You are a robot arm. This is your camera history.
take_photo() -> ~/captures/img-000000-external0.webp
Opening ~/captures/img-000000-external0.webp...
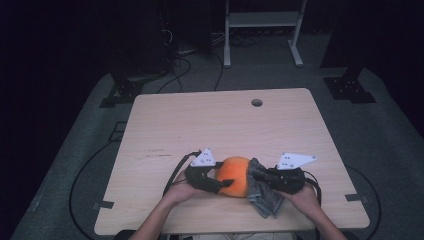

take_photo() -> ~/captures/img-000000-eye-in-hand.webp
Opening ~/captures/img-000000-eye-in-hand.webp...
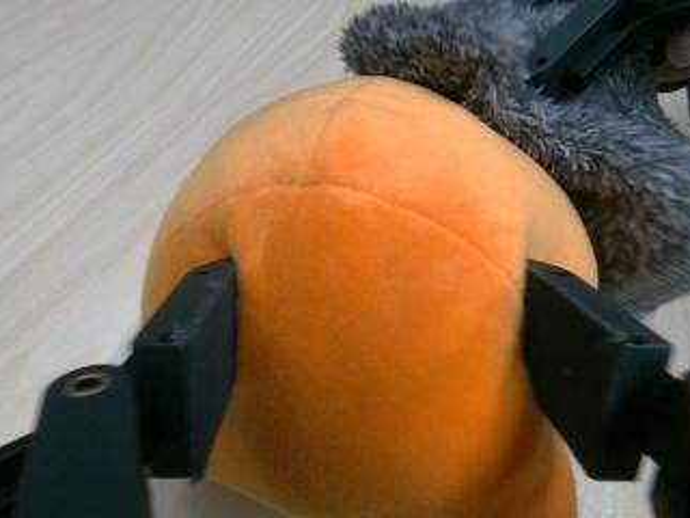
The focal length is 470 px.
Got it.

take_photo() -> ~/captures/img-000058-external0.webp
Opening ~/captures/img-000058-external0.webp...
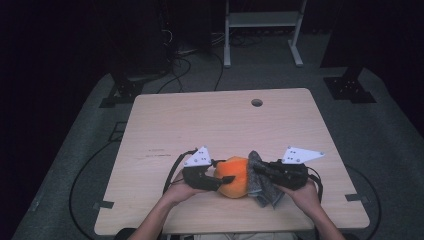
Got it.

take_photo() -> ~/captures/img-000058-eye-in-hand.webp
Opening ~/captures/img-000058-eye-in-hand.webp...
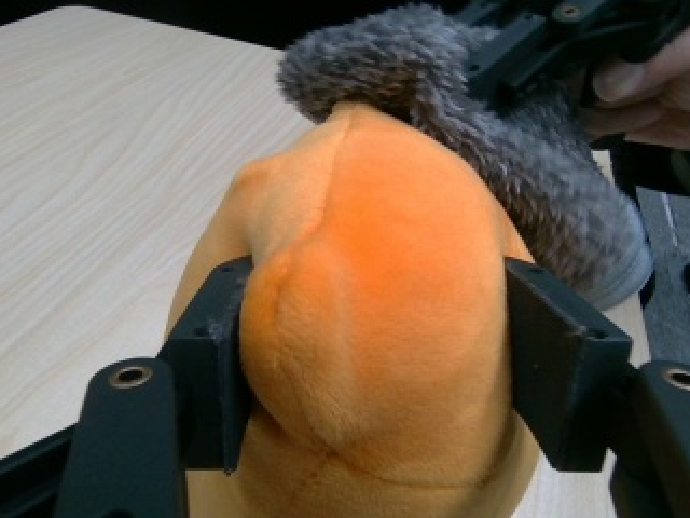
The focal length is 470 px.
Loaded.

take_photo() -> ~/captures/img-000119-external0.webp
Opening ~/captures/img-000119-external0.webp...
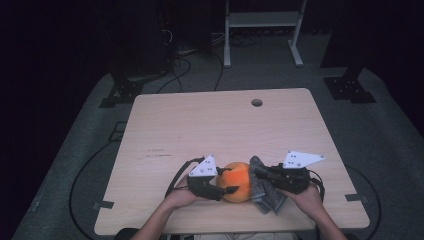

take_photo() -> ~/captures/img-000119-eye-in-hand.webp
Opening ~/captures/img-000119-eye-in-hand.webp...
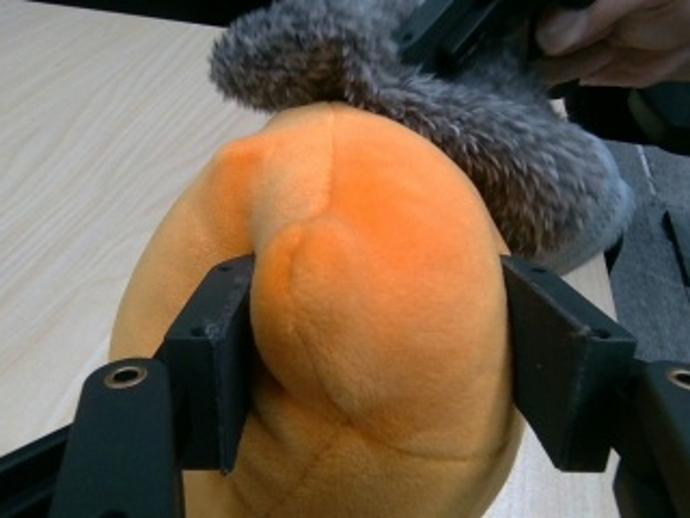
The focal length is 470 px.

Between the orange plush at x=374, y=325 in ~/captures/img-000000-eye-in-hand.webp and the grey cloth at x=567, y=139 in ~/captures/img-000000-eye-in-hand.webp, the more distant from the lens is the grey cloth.
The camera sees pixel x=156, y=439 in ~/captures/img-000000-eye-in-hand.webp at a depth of 68 millimetres.
